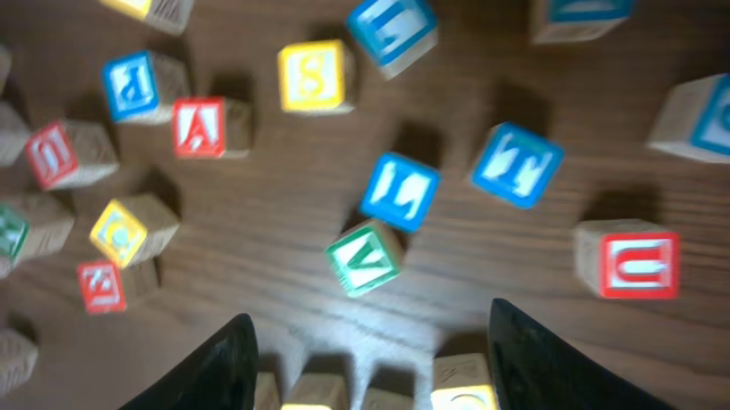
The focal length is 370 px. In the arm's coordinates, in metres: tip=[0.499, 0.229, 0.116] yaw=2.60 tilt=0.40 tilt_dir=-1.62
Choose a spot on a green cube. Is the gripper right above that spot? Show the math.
Green cube: pixel (366, 252)
Where the gripper would land: (397, 258)
Gap right in the image ~ -0.016 m
Gap up in the image ~ 0.003 m
Image right, in the arm's axes = (cos(yaw), sin(yaw)) = (cos(2.60), sin(2.60)) = (-0.857, 0.516)
Image up, in the arm's axes = (-sin(yaw), cos(yaw)) = (-0.516, -0.857)
Move = gap right * image right + gap up * image up = -0.016 * (-0.857, 0.516) + 0.003 * (-0.516, -0.857) = (0.012, -0.011) m
Target = tip + move = (0.499, 0.229) + (0.012, -0.011) = (0.511, 0.218) m
Distance to move = sqrt(0.012**2 + (-0.011)**2) = 0.016 m
Lined up (within 0.02 m)? 0.016 < 0.02, so yes
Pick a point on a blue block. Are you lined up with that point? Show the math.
Blue block: pixel (404, 182)
Where the gripper would land: (397, 258)
Gap right in the image ~ 0.003 m
Gap up in the image ~ 0.038 m
Image right, in the arm's axes = (cos(yaw), sin(yaw)) = (cos(2.60), sin(2.60)) = (-0.857, 0.516)
Image up, in the arm's axes = (-sin(yaw), cos(yaw)) = (-0.516, -0.857)
Move = gap right * image right + gap up * image up = 0.003 * (-0.857, 0.516) + 0.038 * (-0.516, -0.857) = (-0.022, -0.031) m
Target = tip + move = (0.499, 0.229) + (-0.022, -0.031) = (0.477, 0.198) m
Distance to move = sqrt((-0.022)**2 + (-0.031)**2) = 0.038 m
Lined up (within 0.02 m)? 0.038 >= 0.02, so no
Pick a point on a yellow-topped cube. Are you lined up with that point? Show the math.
Yellow-topped cube: pixel (315, 62)
Where the gripper would land: (397, 258)
Gap right in the image ~ -0.040 m
Gap up in the image ~ 0.096 m
Image right, in the arm's axes = (cos(yaw), sin(yaw)) = (cos(2.60), sin(2.60)) = (-0.857, 0.516)
Image up, in the arm's axes = (-sin(yaw), cos(yaw)) = (-0.516, -0.857)
Move = gap right * image right + gap up * image up = -0.040 * (-0.857, 0.516) + 0.096 * (-0.516, -0.857) = (-0.015, -0.103) m
Target = tip + move = (0.499, 0.229) + (-0.015, -0.103) = (0.484, 0.126) m
Distance to move = sqrt((-0.015)**2 + (-0.103)**2) = 0.104 m
Lined up (within 0.02 m)? 0.104 >= 0.02, so no
